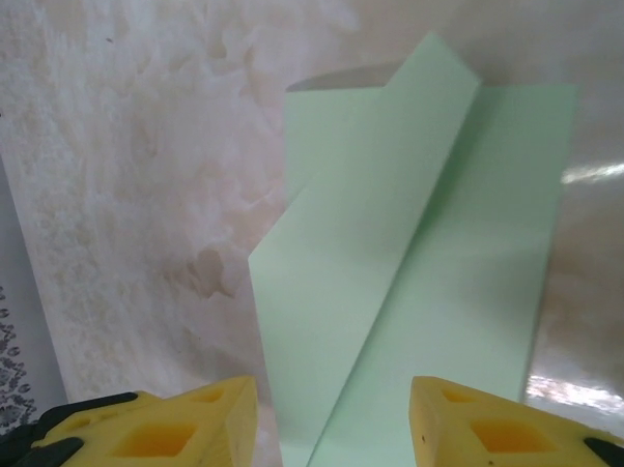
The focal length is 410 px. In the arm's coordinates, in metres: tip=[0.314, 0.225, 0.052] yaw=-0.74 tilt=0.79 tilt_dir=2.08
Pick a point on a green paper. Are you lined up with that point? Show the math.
Green paper: at (325, 265)
Spot straight below the gripper: (432, 333)
Offset right in the picture ≈ -0.043 m
Offset up in the picture ≈ 0.013 m
Picture right, in the arm's axes = (cos(yaw), sin(yaw)) = (cos(-0.74), sin(-0.74)) = (0.738, -0.674)
Picture up, in the arm's axes = (-sin(yaw), cos(yaw)) = (0.674, 0.738)
Move = offset right × picture right + offset up × picture up = -0.043 × (0.738, -0.674) + 0.013 × (0.674, 0.738) = (-0.023, 0.039) m
New position = tip + move = (0.314, 0.225) + (-0.023, 0.039) = (0.291, 0.264) m
Length of the move = √((-0.023)² + 0.039²) = 0.045 m
Lined up (within 0.02 m)? 0.045 ≥ 0.02, so no
